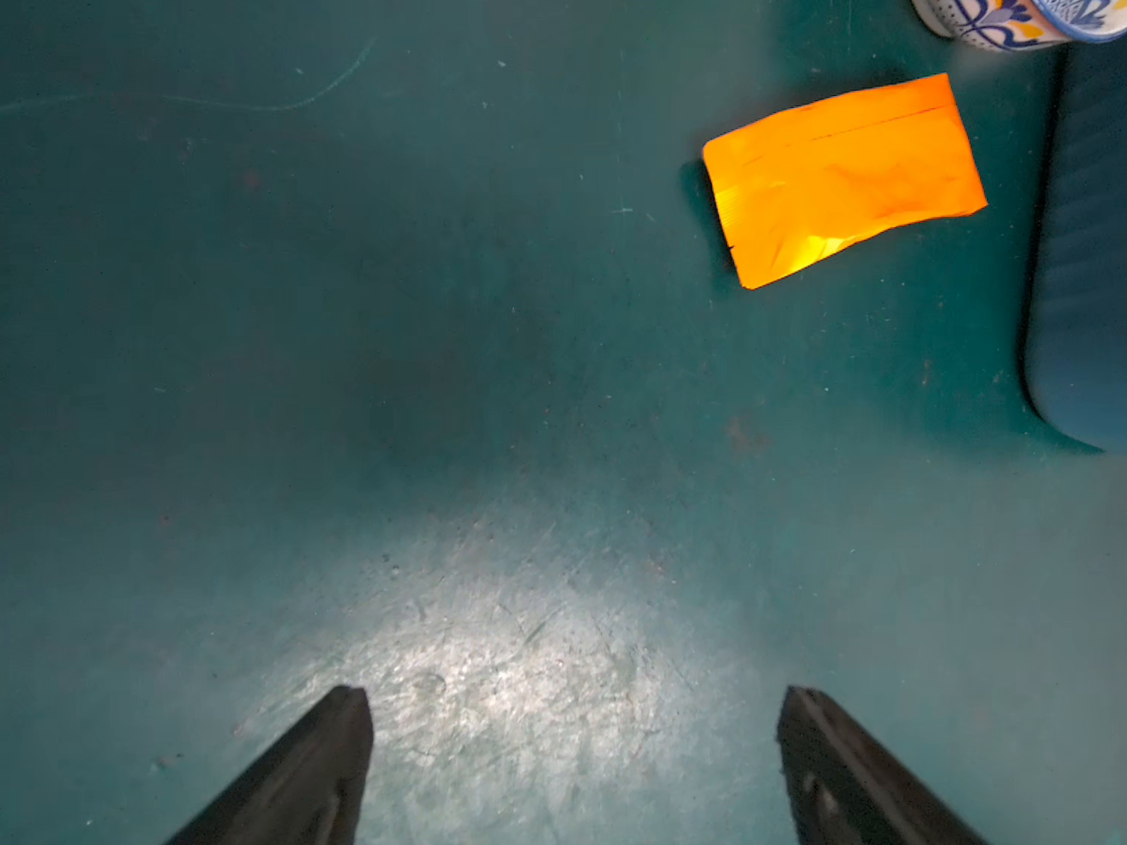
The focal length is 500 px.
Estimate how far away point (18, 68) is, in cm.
12.8
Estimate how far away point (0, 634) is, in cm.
13.0
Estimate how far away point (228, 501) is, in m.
0.15
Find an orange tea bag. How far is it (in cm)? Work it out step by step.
Position in the image: (851, 166)
Opposite edges: (817, 102), (865, 238)
Size in pixels = sqrt((865 - 817)^2 + (238 - 102)^2) = 144 px
Actual size ≈ 5.4 cm
Distance from the camera = focal length * actual size / size in pixels = 500 * 5.4 / 144 = 18.8 cm
